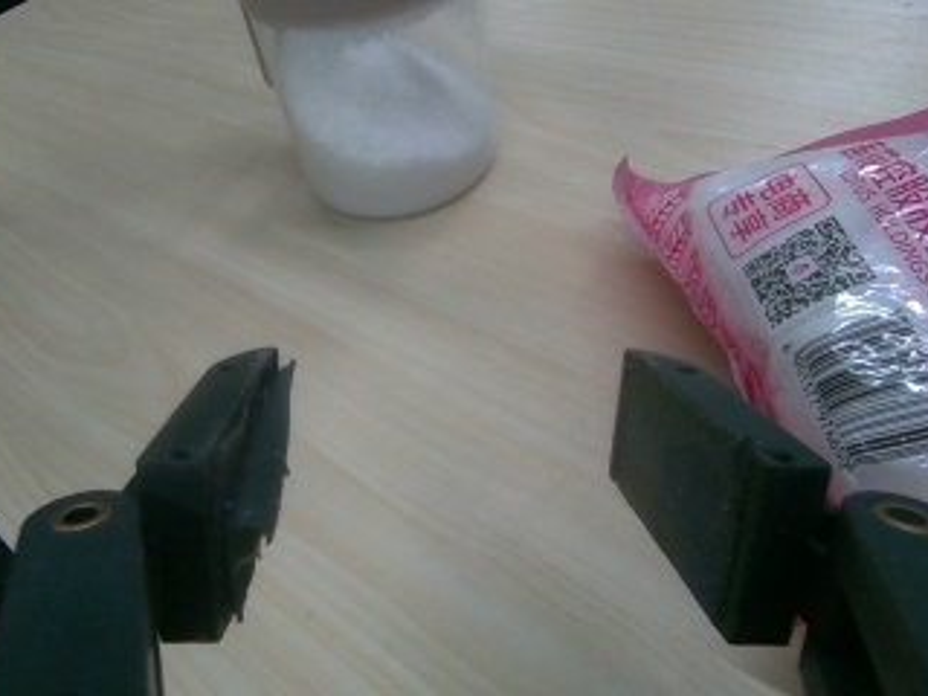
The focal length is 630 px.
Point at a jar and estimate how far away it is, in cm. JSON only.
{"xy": [375, 73], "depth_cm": 19.5}
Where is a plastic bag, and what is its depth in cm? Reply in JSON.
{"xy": [827, 247], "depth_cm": 13.5}
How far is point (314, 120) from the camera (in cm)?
21.5
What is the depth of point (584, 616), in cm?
14.1
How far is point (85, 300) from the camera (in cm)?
24.5
